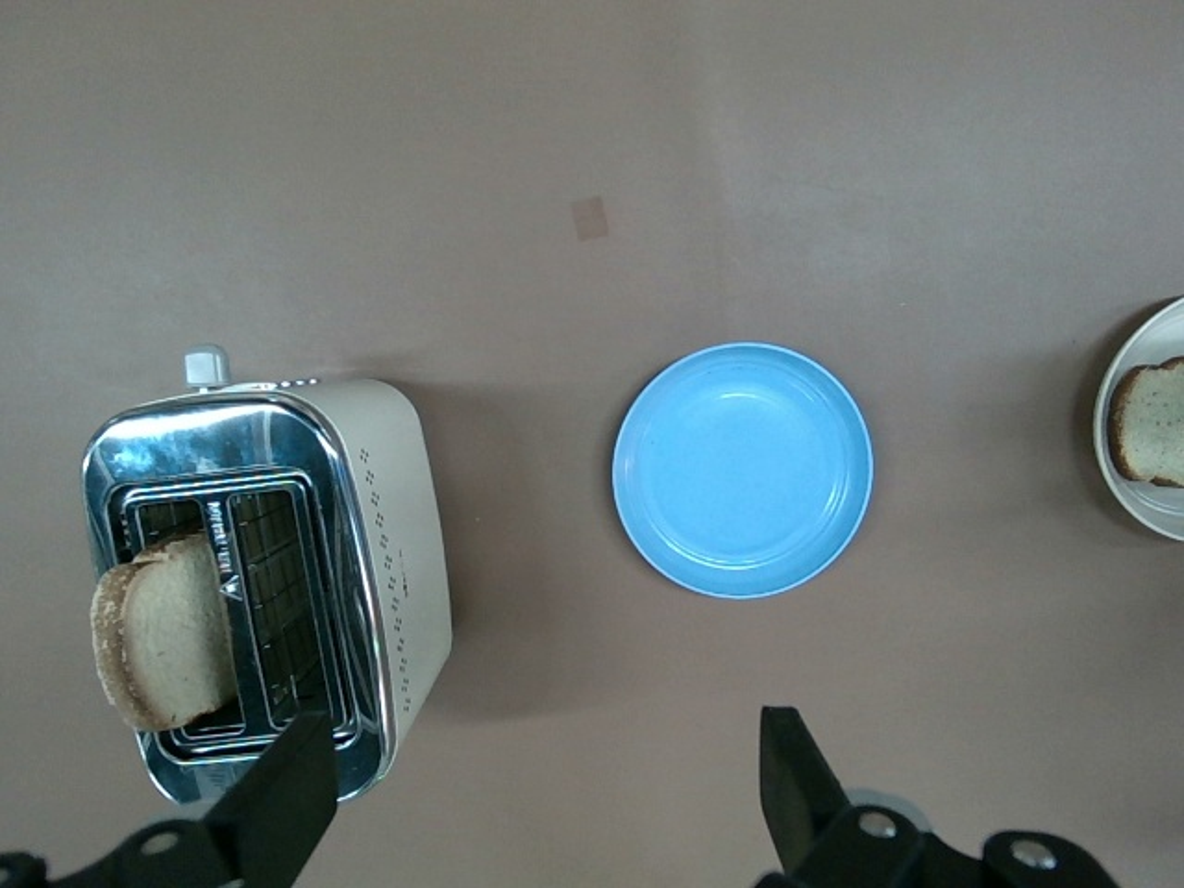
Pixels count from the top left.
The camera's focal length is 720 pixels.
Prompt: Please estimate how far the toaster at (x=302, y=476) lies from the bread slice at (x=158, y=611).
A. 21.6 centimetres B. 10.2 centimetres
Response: B

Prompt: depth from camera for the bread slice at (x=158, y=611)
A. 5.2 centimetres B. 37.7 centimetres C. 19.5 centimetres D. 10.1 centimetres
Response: B

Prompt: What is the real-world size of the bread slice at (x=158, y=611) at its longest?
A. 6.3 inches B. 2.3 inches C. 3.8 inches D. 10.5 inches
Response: C

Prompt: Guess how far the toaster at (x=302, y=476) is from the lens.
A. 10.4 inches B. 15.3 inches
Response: B

